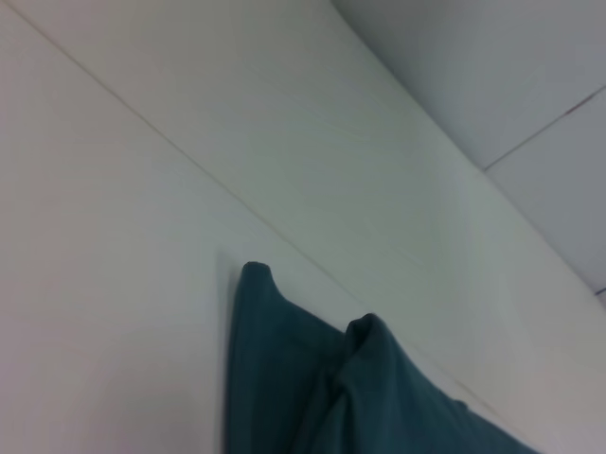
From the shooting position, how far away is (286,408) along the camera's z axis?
9.84 inches

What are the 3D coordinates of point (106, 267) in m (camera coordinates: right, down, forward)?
(-0.075, 0.014, 0.229)

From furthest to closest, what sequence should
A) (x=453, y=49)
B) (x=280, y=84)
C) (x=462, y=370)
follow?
(x=453, y=49) → (x=280, y=84) → (x=462, y=370)

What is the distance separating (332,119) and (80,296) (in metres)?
0.376

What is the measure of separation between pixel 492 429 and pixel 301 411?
20.2 cm

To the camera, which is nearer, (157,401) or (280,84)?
(157,401)

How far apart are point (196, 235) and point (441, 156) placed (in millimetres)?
582

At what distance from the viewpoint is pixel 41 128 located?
9.74 inches

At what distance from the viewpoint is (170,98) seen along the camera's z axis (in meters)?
0.343

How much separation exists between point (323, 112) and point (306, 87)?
0.029 m

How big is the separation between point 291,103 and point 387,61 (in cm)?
41.9

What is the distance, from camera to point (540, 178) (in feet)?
3.171

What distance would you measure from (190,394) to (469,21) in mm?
753

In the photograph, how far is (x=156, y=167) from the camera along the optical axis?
11.50 inches

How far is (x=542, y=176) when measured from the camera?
0.964 meters

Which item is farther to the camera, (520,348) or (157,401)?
(520,348)

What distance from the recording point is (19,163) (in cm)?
22.7

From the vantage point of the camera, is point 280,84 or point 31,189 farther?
point 280,84

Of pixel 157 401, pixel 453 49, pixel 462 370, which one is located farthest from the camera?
pixel 453 49

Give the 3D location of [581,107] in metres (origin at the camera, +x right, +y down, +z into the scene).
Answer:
(0.436, -0.191, 0.893)

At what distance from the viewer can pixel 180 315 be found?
24.4 centimetres

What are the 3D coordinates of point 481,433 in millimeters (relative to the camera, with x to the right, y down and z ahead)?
(121, 133, 382)

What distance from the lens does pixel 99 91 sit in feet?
0.965
